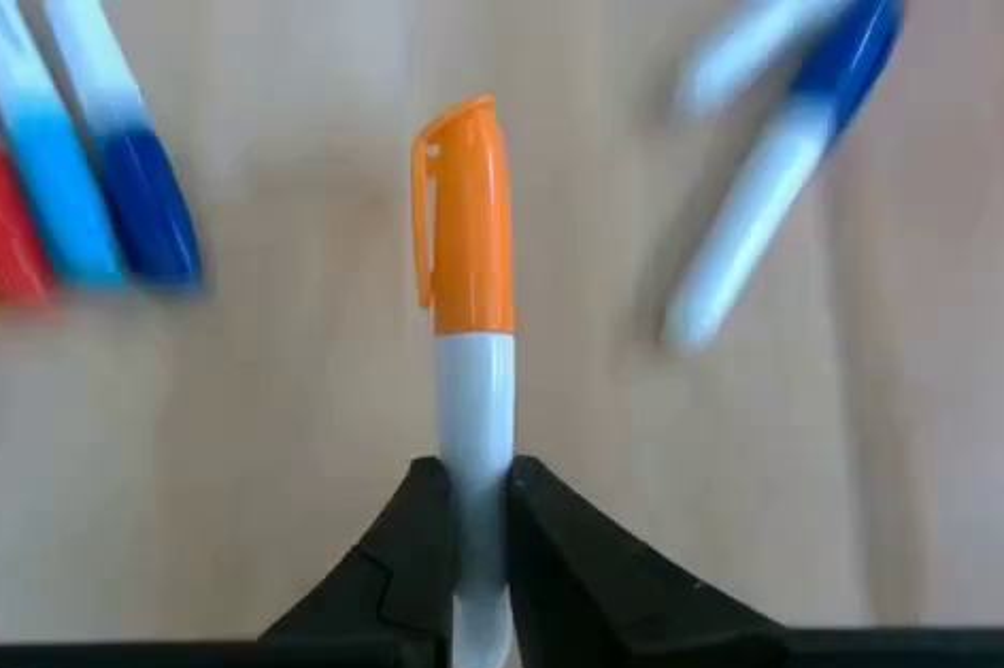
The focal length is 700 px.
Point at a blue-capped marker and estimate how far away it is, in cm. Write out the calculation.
Position in the image: (845, 62)
Edges: (753, 151), (806, 184)
Size in the image = sqrt((806 - 753)**2 + (184 - 151)**2) = 62 px
True size ~ 1.2 cm
Distance from the camera = focal length * true size / size in the image = 700 * 1.2 / 62 = 13.5 cm
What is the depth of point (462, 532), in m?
0.099
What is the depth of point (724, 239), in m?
0.134
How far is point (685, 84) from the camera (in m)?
0.142
